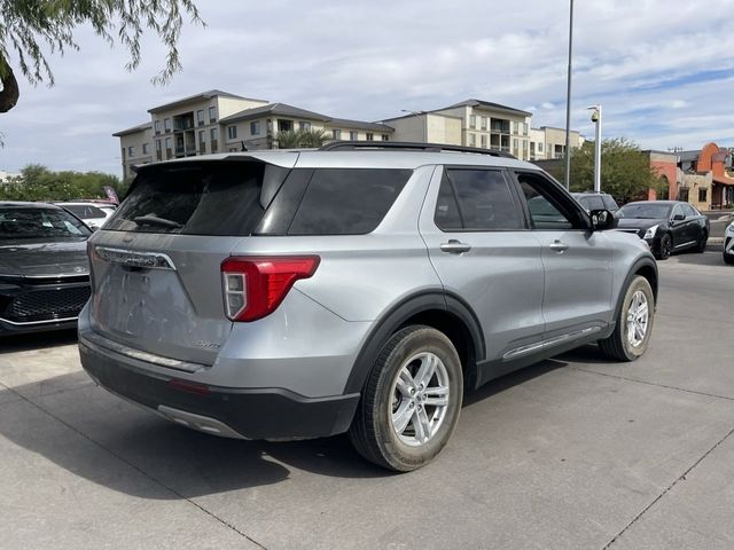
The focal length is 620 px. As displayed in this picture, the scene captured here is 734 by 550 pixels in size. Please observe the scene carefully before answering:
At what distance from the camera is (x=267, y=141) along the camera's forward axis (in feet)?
229

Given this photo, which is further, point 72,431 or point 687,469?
point 72,431

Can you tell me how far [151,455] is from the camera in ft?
12.6

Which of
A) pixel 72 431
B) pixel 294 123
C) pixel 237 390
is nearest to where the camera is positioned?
pixel 237 390

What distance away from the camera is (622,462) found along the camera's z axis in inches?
141

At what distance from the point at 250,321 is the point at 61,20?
849 centimetres

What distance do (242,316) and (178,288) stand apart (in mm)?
433

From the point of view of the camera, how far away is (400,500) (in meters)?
3.20

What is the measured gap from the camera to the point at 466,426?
4.18 metres

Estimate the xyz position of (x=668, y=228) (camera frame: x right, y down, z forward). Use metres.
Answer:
(7.39, -1.14, 15.30)

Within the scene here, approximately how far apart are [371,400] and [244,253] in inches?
39.6

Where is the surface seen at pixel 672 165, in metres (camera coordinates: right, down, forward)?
(28.25, -10.12, 57.62)

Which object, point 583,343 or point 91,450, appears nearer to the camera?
point 91,450

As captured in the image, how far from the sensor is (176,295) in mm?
3094

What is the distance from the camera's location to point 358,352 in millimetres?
3082

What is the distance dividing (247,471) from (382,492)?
32.6 inches

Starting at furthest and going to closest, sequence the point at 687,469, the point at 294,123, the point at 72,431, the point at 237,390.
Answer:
the point at 294,123 → the point at 72,431 → the point at 687,469 → the point at 237,390

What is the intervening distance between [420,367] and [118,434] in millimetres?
2129

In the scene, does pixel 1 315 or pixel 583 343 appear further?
pixel 1 315

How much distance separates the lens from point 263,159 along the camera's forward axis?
3107 mm

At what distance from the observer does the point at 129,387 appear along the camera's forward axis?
3.31 m

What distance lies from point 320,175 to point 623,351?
12.0ft

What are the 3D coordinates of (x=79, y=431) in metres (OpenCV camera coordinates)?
(-1.96, 1.07, 4.25)
